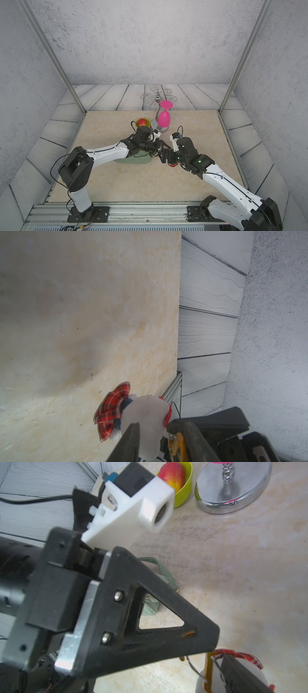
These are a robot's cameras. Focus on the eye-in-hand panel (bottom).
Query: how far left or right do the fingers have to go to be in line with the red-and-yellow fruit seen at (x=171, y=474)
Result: 24 mm to the right
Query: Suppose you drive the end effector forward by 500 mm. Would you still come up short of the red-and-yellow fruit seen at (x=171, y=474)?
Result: no
